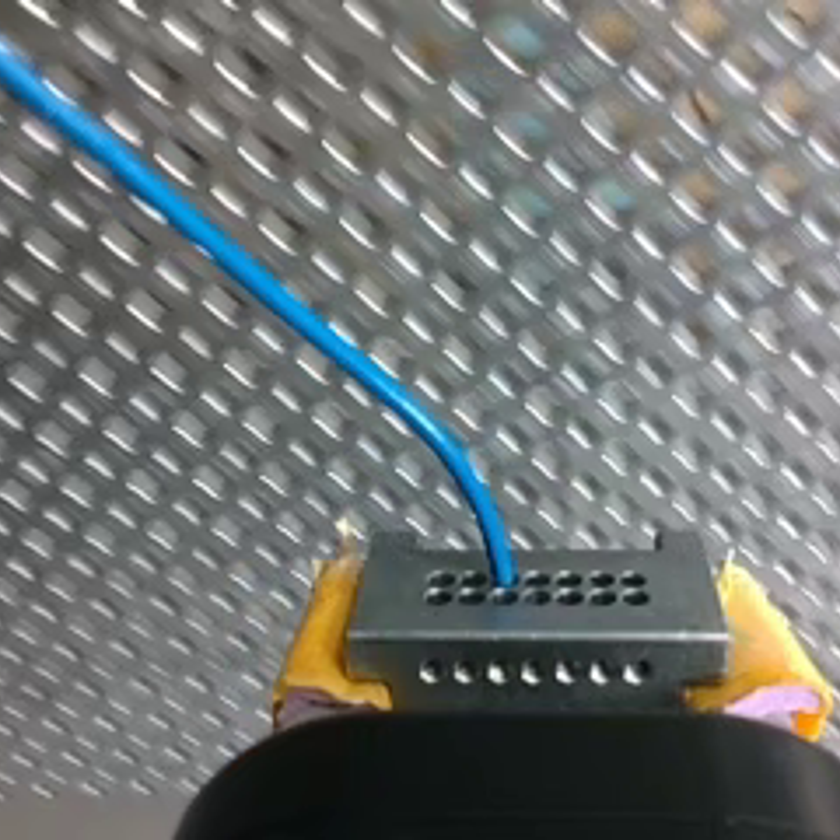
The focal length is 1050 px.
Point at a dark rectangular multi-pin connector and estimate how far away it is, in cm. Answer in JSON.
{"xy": [586, 638], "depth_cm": 11.1}
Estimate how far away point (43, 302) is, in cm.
27.6
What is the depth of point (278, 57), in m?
0.235
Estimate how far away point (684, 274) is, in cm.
26.4
